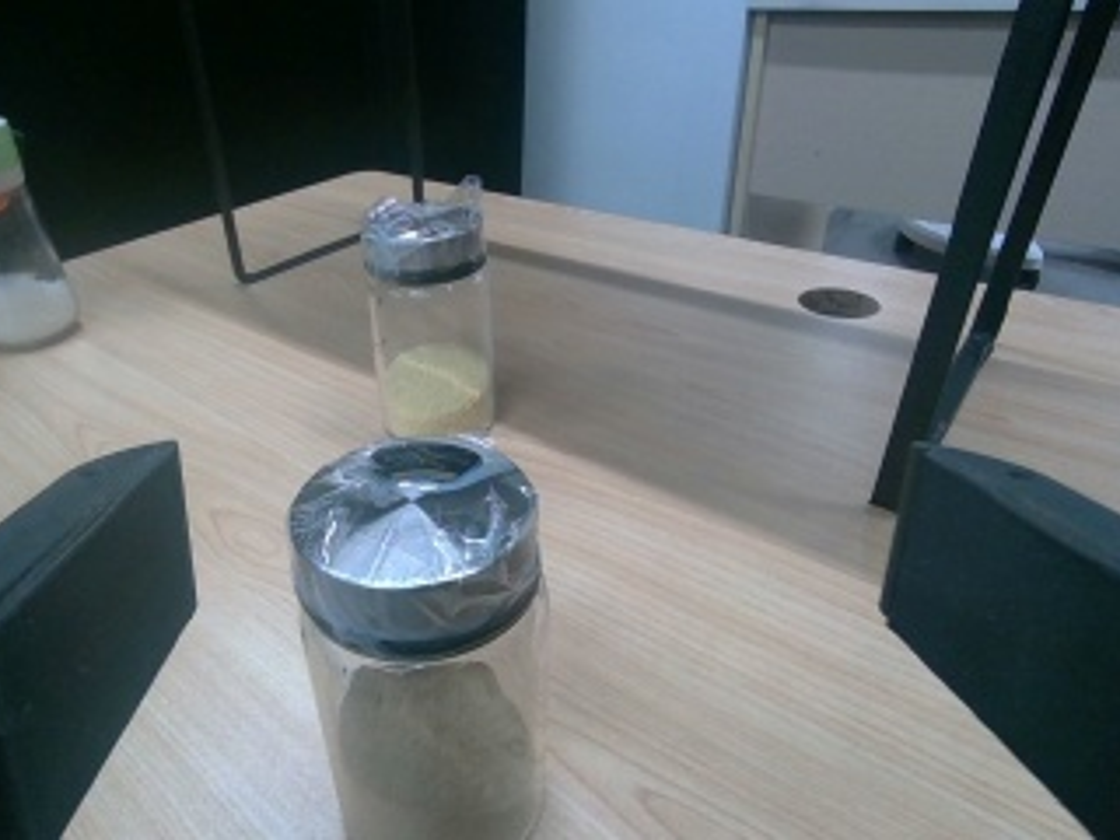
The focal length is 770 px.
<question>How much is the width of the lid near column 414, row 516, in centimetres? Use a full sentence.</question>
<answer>The span of the lid near column 414, row 516 from edge to edge is 5.2 centimetres.</answer>
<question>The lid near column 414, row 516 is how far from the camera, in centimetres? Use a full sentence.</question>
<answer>From the lens, the lid near column 414, row 516 is about 16.8 centimetres away.</answer>
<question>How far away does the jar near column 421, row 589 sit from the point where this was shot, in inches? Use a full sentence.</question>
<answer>In this image, the depth of the jar near column 421, row 589 is roughly 6.0 inches.</answer>
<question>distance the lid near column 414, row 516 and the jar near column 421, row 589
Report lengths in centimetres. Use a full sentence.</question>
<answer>In the real scene, the lid near column 414, row 516 and the jar near column 421, row 589 are separated by 2.0 centimetres, point to point.</answer>
